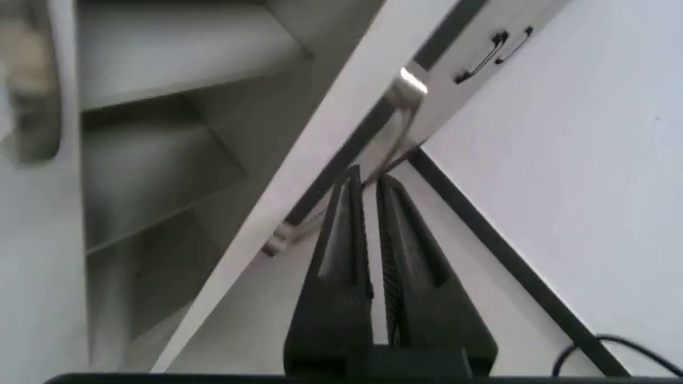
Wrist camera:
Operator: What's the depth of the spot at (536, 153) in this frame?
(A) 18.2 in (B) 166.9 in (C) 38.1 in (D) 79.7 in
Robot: (C) 38.1 in
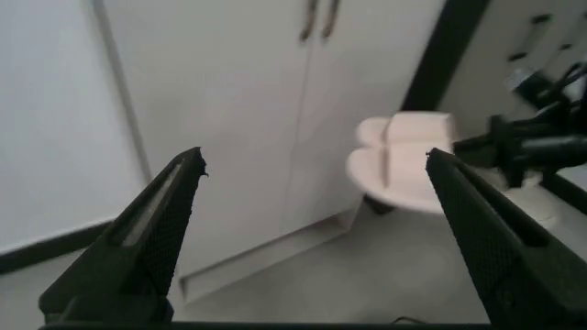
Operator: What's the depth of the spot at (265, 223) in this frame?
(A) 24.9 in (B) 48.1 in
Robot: (A) 24.9 in
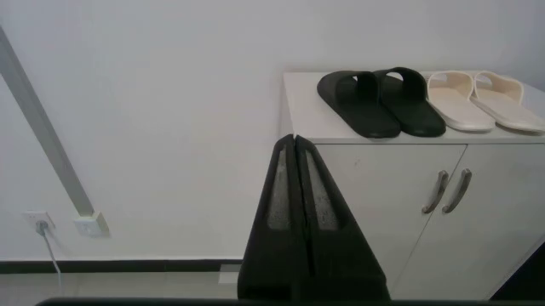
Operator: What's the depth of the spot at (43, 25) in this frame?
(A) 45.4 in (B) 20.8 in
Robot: (B) 20.8 in
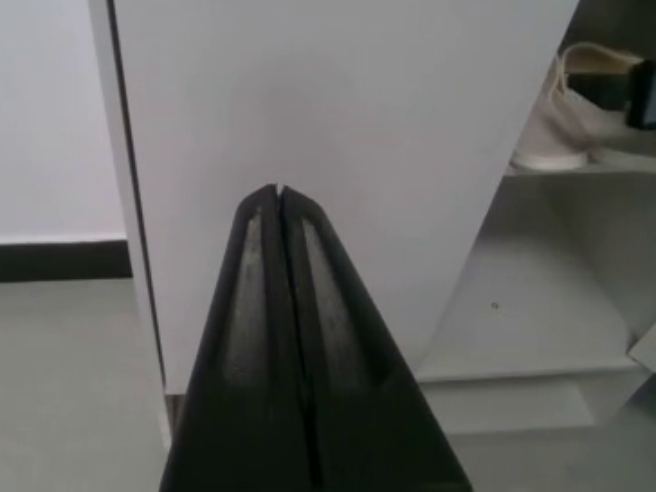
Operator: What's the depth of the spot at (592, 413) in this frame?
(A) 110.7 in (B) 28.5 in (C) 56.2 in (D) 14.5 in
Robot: (B) 28.5 in
